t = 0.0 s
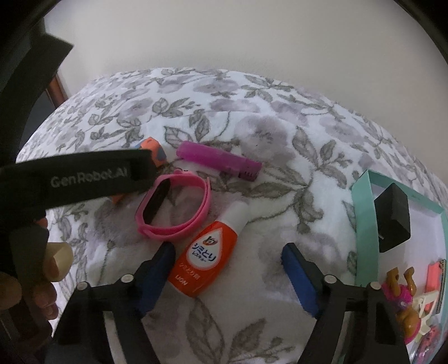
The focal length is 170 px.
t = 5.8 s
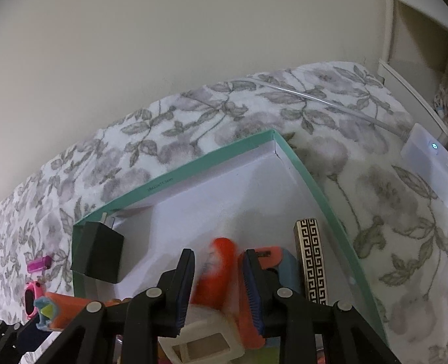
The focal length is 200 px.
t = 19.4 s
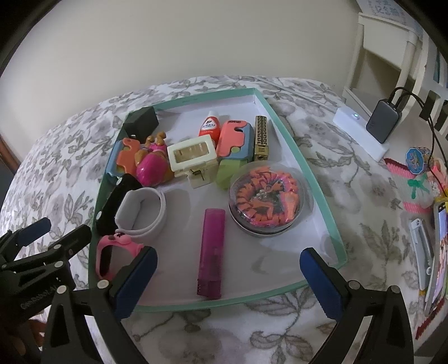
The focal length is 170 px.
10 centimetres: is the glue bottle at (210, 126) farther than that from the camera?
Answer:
yep
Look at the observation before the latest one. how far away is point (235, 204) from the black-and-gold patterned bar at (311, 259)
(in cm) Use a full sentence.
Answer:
In the real scene, the black-and-gold patterned bar at (311, 259) and point (235, 204) are separated by 8.0 centimetres, point to point.
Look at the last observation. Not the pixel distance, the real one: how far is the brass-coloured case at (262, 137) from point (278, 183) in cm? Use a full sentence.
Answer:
Going straight from the brass-coloured case at (262, 137) to point (278, 183) covers 7.2 centimetres.
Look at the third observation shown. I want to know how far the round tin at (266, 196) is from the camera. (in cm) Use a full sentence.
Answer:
Along the camera's viewing axis, the round tin at (266, 196) is 14.9 centimetres out.
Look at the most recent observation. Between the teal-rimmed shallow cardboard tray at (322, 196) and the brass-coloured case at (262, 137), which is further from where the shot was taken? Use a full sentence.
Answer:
Ranking the brass-coloured case at (262, 137) and the teal-rimmed shallow cardboard tray at (322, 196) by depth, the farther comes out as the brass-coloured case.
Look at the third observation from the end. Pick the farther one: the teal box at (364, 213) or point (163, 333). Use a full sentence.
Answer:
Between the teal box at (364, 213) and point (163, 333), the one lying at greater depth is the teal box at (364, 213).
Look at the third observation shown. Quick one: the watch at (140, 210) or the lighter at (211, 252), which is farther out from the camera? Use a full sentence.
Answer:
Of the lighter at (211, 252) and the watch at (140, 210), the camera is farther from the watch.
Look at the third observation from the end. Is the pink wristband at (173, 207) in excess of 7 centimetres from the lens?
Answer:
yep
